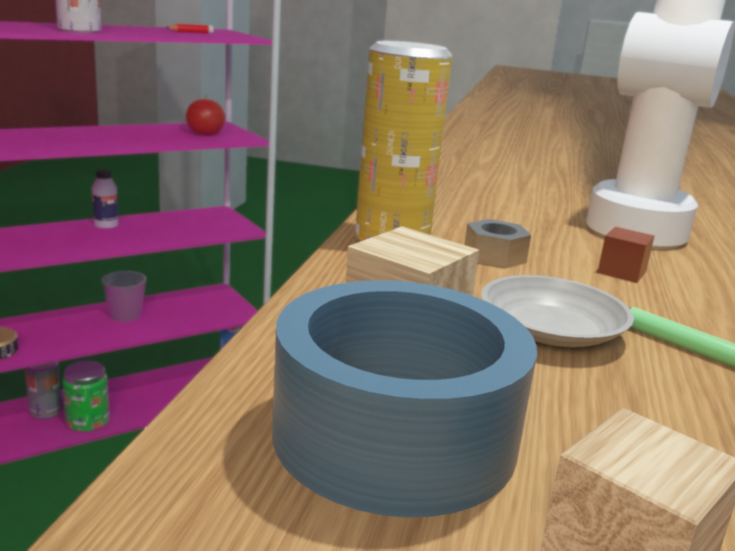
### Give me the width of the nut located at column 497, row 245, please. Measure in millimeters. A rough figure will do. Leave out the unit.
43

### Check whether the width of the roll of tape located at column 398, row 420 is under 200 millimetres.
yes

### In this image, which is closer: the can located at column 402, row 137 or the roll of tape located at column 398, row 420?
roll of tape

